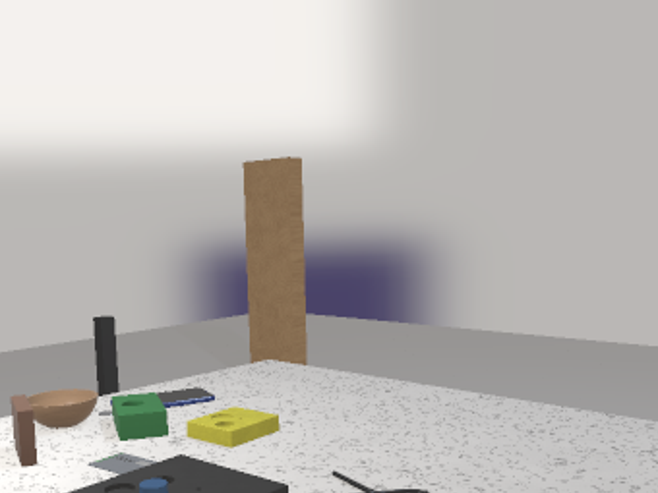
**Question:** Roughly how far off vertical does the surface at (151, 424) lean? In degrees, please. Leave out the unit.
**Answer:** 0

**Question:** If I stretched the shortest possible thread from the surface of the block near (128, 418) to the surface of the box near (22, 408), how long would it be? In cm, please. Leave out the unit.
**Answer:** 11.1

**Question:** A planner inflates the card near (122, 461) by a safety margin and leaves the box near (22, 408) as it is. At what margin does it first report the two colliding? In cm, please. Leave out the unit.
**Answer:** 6.2

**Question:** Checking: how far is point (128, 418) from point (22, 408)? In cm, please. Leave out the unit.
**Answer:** 14.6

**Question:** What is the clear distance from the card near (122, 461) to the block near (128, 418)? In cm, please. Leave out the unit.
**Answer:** 5.4

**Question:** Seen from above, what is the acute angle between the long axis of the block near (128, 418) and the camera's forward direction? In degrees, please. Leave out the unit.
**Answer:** 21

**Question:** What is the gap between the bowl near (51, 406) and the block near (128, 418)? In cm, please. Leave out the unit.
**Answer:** 2.0

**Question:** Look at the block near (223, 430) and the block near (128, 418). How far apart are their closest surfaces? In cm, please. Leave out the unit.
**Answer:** 2.7

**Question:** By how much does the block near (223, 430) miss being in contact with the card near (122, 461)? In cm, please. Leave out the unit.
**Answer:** 9.2

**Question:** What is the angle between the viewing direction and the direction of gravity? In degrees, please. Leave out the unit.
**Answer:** 88

